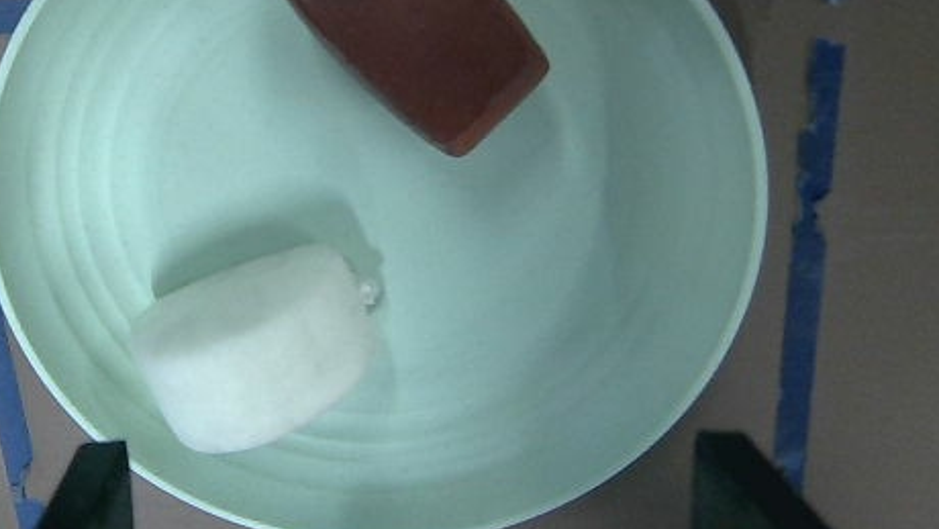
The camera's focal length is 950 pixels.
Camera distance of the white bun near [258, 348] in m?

~0.231 metres

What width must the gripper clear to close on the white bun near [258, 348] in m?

~0.061 metres

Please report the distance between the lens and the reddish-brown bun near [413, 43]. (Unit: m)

~0.208 metres

